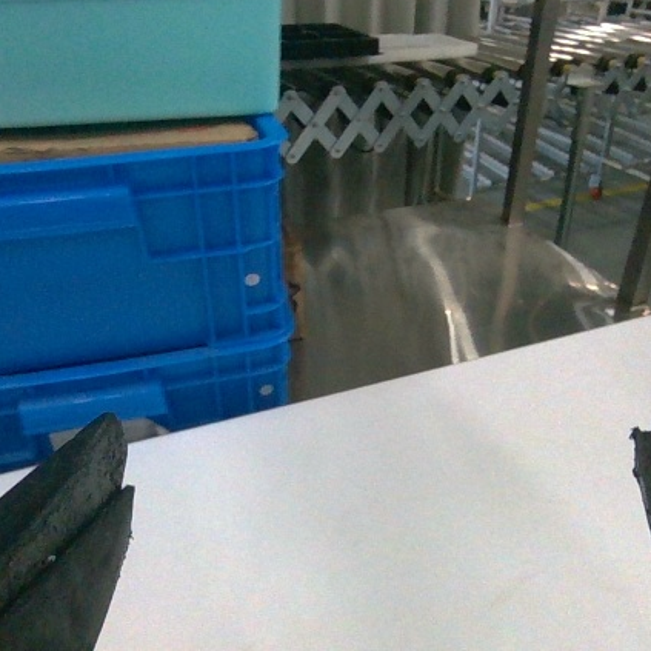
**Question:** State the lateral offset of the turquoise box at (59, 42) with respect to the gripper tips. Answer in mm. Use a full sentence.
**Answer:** The side offset from the fingertips to the turquoise box at (59, 42) works out to 184 mm to the left.

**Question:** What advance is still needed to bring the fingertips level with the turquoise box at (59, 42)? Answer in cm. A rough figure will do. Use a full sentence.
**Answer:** Projected onto the approach axis, the distance from the fingertips to the turquoise box at (59, 42) comes to 36 cm.

